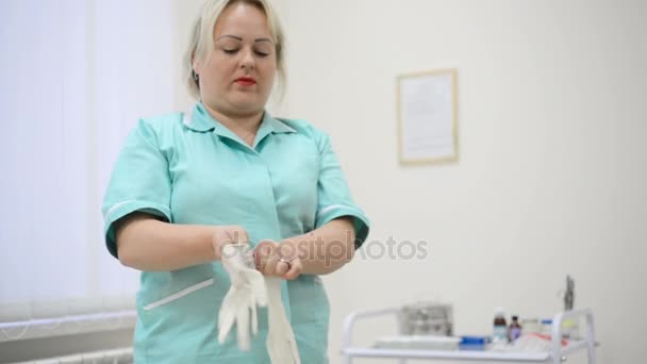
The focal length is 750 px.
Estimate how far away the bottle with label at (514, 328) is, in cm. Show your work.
Edges: (513, 315), (512, 341)
True size ≈ 8.4 cm
Size in the image = √((513 − 512)² + (341 − 315)²) = 26 px
Distance = focal length × true size / size in the image = 750 × 8.4 / 26 = 242.3 cm
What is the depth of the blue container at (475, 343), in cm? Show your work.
Edges: (458, 342), (489, 343)
True size ≈ 9.7 cm
Size in the image = √((489 − 458)² + (343 − 342)²) = 31 px
Distance = focal length × true size / size in the image = 750 × 9.7 / 31 = 234.7 cm
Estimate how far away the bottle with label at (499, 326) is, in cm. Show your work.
Edges: (500, 308), (500, 343)
True size ≈ 10.8 cm
Size in the image = 343 − 308 = 35 px
Distance = focal length × true size / size in the image = 750 × 10.8 / 35 = 231.4 cm
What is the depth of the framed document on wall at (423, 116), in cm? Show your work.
Edges: (426, 71), (428, 162)
True size ≈ 34.5 cm
Size in the image = √((428 − 426)² + (162 − 71)²) = 91 px
Distance = focal length × true size / size in the image = 750 × 34.5 / 91 = 284.3 cm
